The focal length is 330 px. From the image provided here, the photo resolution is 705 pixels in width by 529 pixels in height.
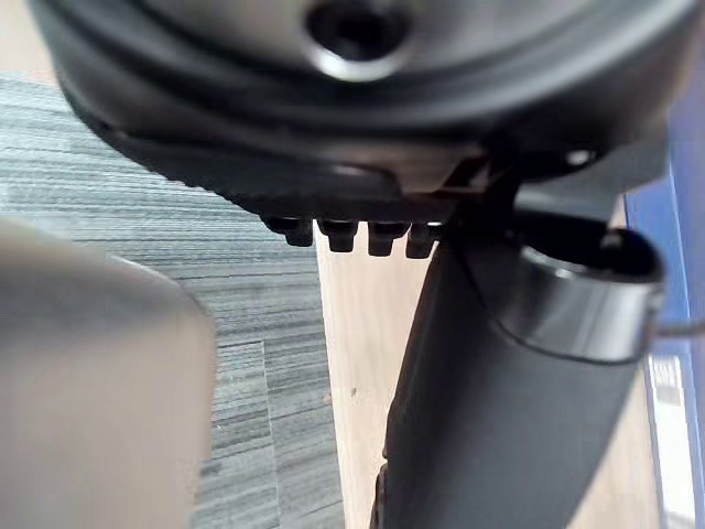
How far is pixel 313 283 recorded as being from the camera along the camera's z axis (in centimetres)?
62.2

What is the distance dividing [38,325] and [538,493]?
0.496 ft

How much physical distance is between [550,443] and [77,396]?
154 millimetres

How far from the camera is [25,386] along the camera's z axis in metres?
0.103

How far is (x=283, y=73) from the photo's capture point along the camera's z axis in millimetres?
40

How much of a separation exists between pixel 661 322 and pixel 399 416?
11.96 inches

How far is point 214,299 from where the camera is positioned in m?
0.548

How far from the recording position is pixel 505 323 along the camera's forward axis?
0.045 meters

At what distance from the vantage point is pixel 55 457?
0.352 ft

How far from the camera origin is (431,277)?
0.203ft

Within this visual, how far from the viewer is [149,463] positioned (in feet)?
0.508

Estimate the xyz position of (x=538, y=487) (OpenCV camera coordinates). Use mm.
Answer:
(27, 32, 51)

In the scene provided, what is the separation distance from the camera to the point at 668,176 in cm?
25.4

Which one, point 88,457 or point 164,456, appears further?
point 164,456

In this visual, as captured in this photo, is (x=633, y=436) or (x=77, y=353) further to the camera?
(x=633, y=436)

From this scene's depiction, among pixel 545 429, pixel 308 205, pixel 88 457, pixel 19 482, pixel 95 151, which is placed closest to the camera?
pixel 545 429

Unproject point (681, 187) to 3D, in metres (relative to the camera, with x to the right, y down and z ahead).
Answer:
(0.241, -0.071, 0.247)

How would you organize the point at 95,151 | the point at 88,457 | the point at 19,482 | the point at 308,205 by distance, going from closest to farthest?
the point at 308,205
the point at 19,482
the point at 88,457
the point at 95,151

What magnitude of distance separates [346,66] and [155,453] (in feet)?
0.633

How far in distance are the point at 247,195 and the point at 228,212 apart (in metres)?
0.556

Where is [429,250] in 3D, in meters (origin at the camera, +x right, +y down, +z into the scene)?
(0.022, -0.010, 0.113)

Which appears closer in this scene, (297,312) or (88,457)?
(88,457)

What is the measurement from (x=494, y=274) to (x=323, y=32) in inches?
1.46
